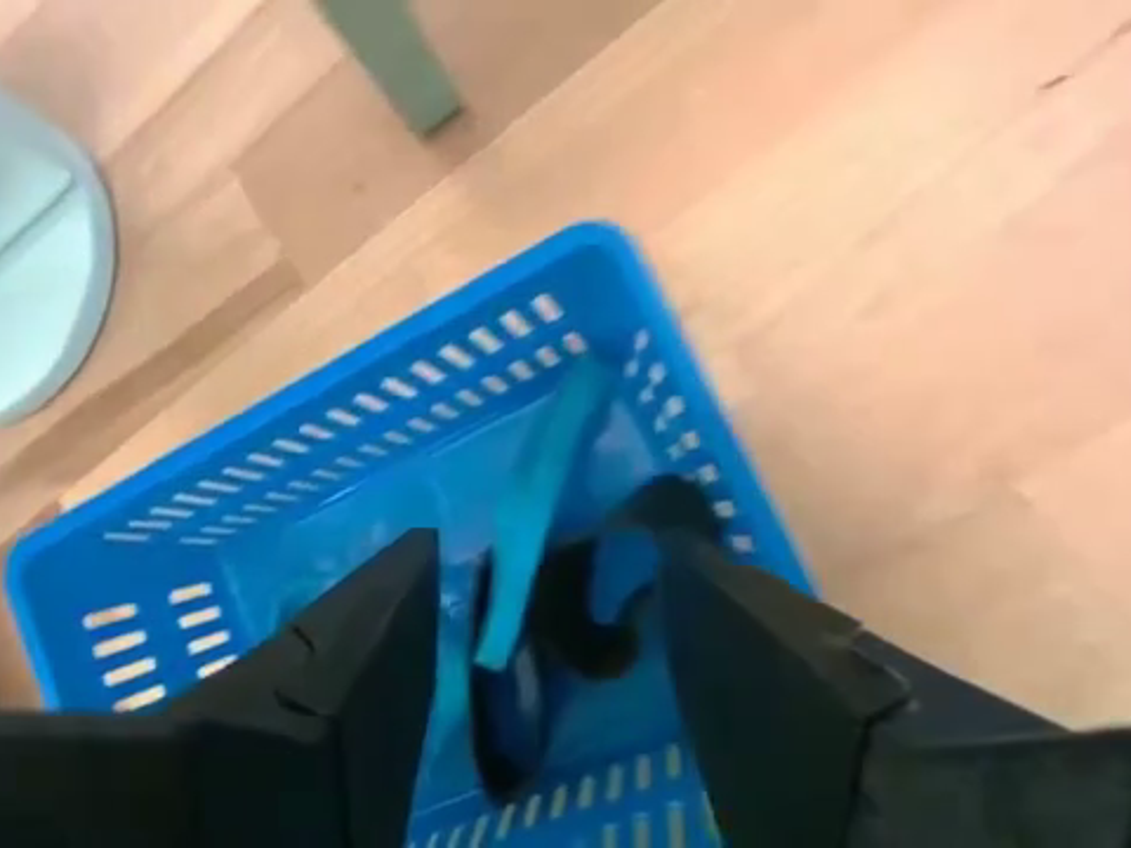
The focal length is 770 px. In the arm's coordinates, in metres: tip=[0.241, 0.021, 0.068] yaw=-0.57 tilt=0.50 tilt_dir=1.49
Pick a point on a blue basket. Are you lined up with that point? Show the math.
Blue basket: at (189, 599)
Going straight down, the gripper lands at: (595, 539)
Gap right in the picture ≈ -0.108 m
Gap up in the picture ≈ -0.017 m
Picture right, in the arm's axes = (cos(yaw), sin(yaw)) = (cos(-0.57), sin(-0.57)) = (0.842, -0.540)
Picture up, in the arm's axes = (-sin(yaw), cos(yaw)) = (0.540, 0.842)
Move = gap right * picture right + gap up * picture up = -0.108 * (0.842, -0.540) + (-0.017) * (0.540, 0.842) = (-0.100, 0.044) m
Goal = tip + move = (0.241, 0.021) + (-0.100, 0.044) = (0.141, 0.065) m
Distance to move = sqrt((-0.100)^2 + 0.044^2) = 0.109 m
Lined up (within 0.02 m)? 0.109 >= 0.02, so no
